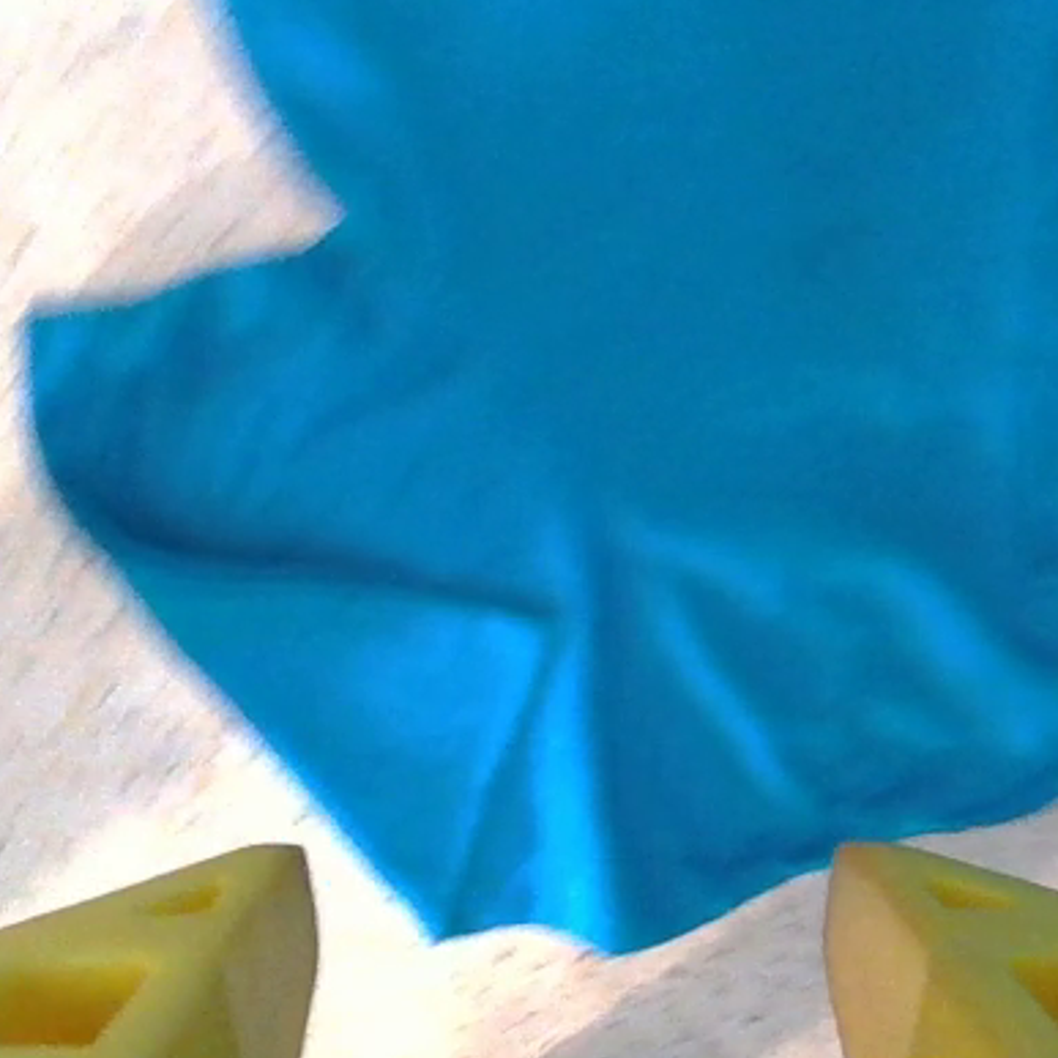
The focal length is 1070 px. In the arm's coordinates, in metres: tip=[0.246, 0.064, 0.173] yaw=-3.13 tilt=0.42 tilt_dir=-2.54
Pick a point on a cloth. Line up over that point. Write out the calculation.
Cloth: at (843, 351)
Where the gripper would land: (315, 499)
Gap right in the image ≈ 0.138 m
Gap up in the image ≈ 0.027 m
Image right, in the arm's axes = (cos(yaw), sin(yaw)) = (cos(-3.13), sin(-3.13)) = (-1.000, -0.012)
Image up, in the arm's axes = (-sin(yaw), cos(yaw)) = (0.012, -1.000)
Move = gap right × image right + gap up × image up = 0.138 × (-1.000, -0.012) + 0.027 × (0.012, -1.000) = (-0.138, -0.029) m
Goal = tip + move = (0.246, 0.064) + (-0.138, -0.029) = (0.108, 0.035) m
Length of the move = √((-0.138)² + (-0.029)²) = 0.141 m
Lined up to begin with (within 0.02 m)? 0.141 ≥ 0.02, so no
